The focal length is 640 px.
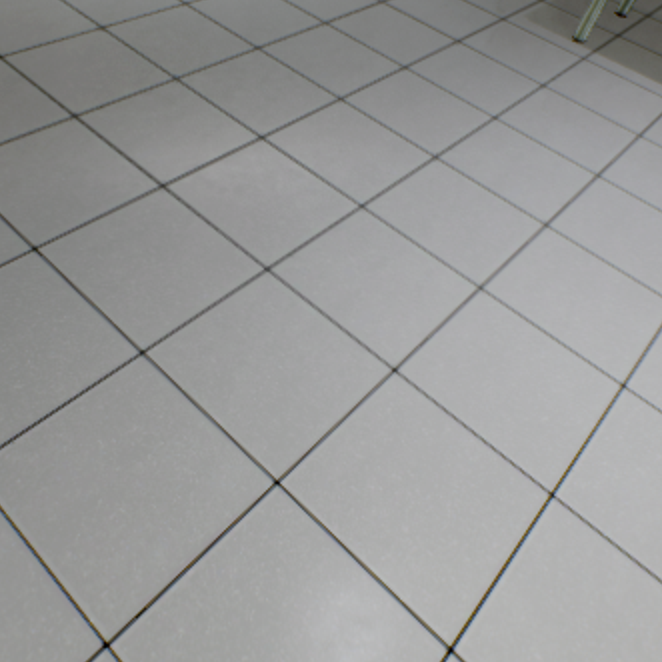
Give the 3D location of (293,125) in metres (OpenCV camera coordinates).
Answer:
(-0.16, -0.84, 2.53)

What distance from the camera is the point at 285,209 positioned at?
86.4 inches

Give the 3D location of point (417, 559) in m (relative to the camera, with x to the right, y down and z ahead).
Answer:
(0.19, 0.51, 1.54)

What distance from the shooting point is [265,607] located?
4.55 ft

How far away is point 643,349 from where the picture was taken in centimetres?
216

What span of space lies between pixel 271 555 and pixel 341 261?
982 millimetres

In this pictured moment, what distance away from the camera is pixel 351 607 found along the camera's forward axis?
143 cm

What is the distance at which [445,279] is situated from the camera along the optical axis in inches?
84.8

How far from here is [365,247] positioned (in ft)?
7.10

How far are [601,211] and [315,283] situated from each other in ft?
4.24

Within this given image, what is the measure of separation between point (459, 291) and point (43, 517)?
1397mm

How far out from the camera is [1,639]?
4.00 ft

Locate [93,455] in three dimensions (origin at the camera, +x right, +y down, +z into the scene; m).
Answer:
(-0.57, 0.29, 1.49)

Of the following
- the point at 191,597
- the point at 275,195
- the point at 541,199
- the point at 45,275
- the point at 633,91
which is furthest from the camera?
the point at 633,91

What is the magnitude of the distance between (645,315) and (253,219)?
1.35 meters

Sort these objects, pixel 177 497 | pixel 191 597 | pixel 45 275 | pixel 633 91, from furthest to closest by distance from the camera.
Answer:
pixel 633 91, pixel 45 275, pixel 177 497, pixel 191 597

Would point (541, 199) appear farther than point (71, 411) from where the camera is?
Yes

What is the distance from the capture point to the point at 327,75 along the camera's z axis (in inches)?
112

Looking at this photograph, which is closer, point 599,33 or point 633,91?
point 633,91

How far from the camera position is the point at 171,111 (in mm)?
2406

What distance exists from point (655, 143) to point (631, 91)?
47 centimetres

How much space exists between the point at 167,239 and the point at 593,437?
53.8 inches

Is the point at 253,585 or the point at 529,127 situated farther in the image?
the point at 529,127
